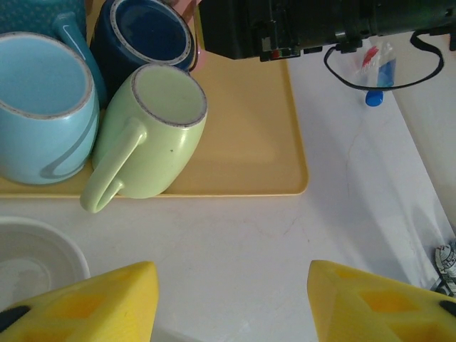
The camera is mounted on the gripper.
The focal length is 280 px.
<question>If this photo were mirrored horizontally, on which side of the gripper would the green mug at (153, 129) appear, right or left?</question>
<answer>Right.</answer>
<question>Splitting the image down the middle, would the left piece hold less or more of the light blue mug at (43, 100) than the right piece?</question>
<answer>More.</answer>
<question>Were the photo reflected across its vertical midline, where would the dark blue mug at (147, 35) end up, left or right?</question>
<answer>Right.</answer>
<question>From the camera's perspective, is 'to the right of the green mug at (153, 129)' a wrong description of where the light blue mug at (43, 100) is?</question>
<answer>Yes.</answer>
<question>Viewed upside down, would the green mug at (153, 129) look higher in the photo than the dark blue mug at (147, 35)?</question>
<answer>Yes.</answer>
